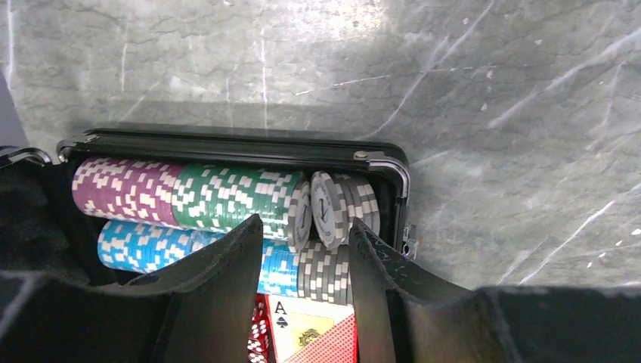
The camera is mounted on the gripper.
Tell me the sideways distance I'd have to cover to line up with the open black briefcase near (227, 144).
Options: right by 4.6 cm | left by 4.6 cm
Answer:
left by 4.6 cm
